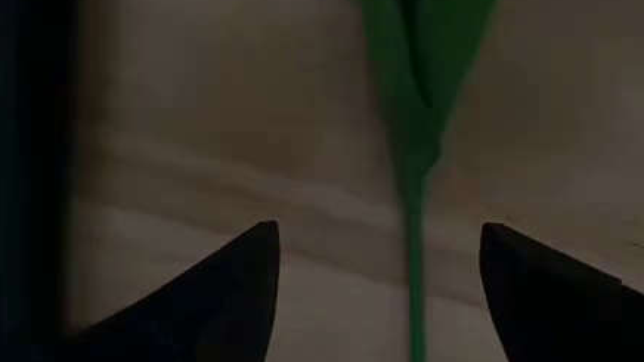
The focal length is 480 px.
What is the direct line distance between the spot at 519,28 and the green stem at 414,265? 6.9 centimetres
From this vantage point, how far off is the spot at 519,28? 10.8 centimetres
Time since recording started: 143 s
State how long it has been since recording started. 143 seconds
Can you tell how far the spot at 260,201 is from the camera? 13.4 centimetres
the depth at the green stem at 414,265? 13.7 centimetres
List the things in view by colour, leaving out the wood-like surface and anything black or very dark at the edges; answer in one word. Green
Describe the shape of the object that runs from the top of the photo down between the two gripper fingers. It is wide at the top and tapers to a long, thin strip at the bottom.
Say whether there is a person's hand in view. No, there is no hand in view.
